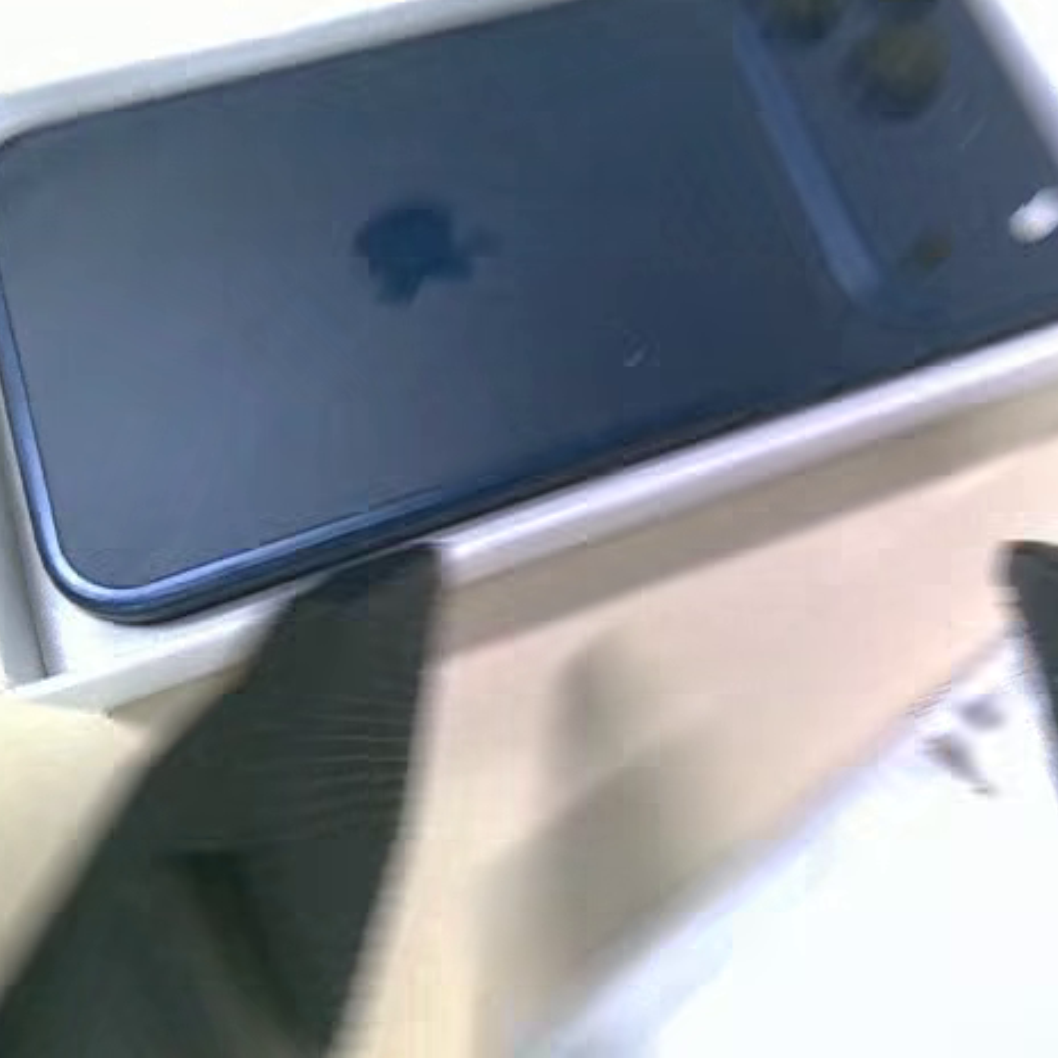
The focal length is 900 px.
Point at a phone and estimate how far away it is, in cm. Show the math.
Position in the image: (328, 308)
Edge pixels: (4, 402), (1024, 102)
Span in the image = sqrt((1024 - 4)^2 + (402 - 102)^2) = 1063 px
True span: about 16.1 cm
Depth = focal length * true span / span in the image = 900 * 16.1 / 1063 = 13.6 cm
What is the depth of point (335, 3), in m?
0.149
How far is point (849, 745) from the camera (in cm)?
12.7
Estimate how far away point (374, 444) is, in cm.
11.9
